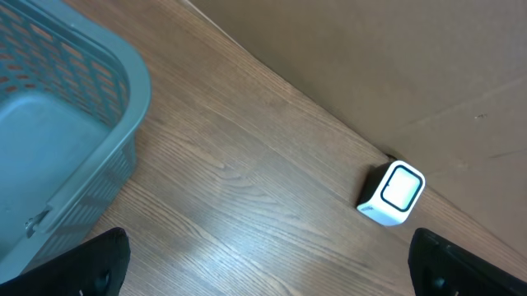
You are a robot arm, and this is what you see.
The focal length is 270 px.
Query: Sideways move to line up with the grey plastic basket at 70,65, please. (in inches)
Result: Left 9.2in.
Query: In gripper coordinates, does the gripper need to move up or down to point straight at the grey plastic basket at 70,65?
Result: Up.
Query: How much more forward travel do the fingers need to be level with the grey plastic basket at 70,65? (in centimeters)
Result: 25.6cm.
